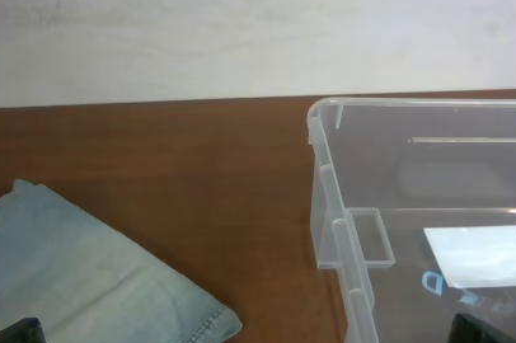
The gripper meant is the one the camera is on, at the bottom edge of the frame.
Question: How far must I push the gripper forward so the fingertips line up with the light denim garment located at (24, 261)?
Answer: 21.5 cm

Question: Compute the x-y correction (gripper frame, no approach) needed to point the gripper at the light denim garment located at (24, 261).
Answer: left by 19.1 cm / down by 13.2 cm

